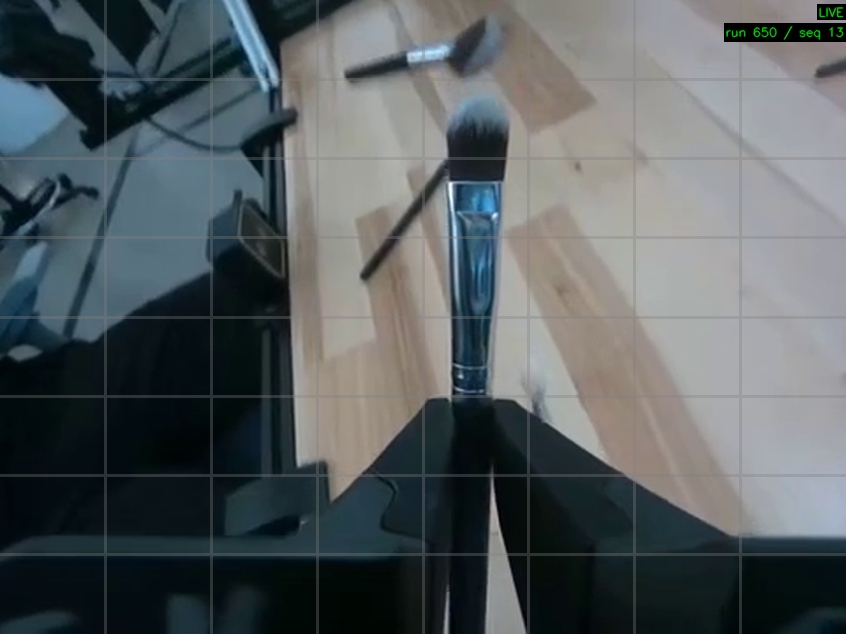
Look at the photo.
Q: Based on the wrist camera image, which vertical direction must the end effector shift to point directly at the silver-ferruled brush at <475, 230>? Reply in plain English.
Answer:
In this camera frame, the fingers aim at the silver-ferruled brush at <475, 230> once they move up.
